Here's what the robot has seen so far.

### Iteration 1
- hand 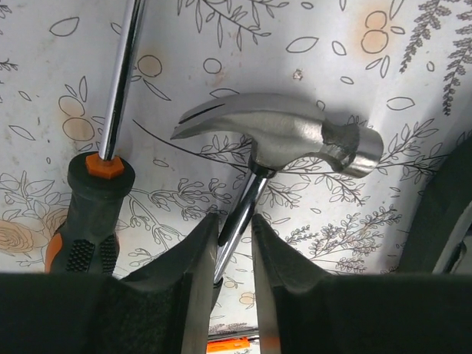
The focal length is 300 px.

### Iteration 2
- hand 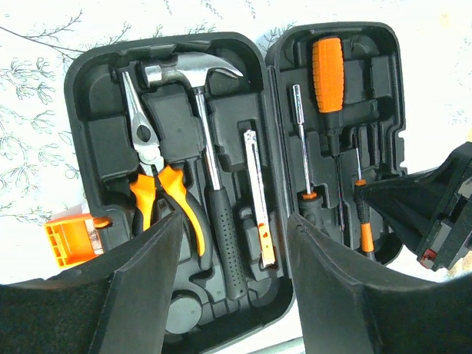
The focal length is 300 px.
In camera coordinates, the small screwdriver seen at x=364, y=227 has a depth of 31.0 cm.
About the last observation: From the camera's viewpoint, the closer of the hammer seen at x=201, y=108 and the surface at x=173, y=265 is the surface at x=173, y=265.
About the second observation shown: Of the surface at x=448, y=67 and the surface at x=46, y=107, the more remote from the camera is the surface at x=448, y=67.
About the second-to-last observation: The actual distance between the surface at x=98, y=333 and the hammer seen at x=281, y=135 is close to 8.7 cm.
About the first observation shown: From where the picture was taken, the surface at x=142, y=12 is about 9.2 cm away.
